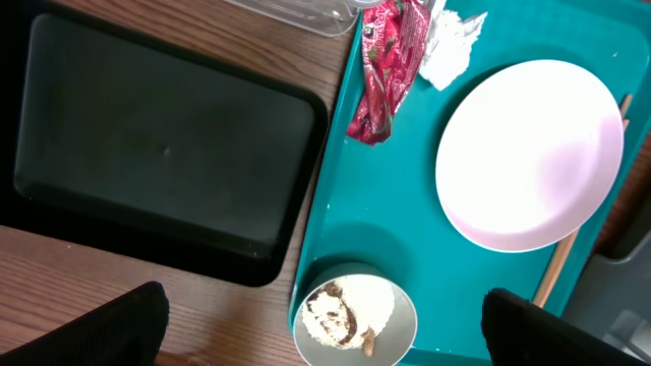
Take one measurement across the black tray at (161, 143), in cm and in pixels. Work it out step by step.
Actual size ≈ 19.4 cm
Edge pixels: (118, 252), (169, 44)
Apparent size = √((169 - 118)² + (252 - 44)²) = 214 px
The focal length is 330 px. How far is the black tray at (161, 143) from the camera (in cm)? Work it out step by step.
Depth = focal length × actual size / apparent size = 330 × 19.4 / 214 = 29.9 cm
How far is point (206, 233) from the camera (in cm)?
33.2
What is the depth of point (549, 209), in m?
0.35
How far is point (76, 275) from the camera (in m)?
0.34
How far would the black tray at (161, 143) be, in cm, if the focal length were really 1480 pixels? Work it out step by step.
Depth = focal length × actual size / apparent size = 1480 × 19.4 / 214 = 134.2 cm
